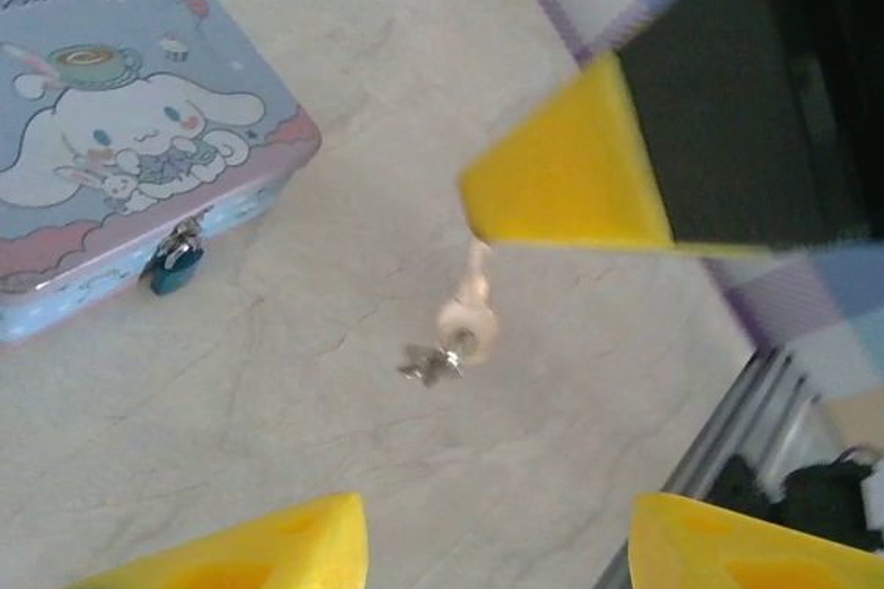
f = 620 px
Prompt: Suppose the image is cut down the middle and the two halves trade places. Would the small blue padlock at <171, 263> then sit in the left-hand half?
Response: no

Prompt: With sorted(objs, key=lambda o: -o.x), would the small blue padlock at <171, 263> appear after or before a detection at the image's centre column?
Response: after

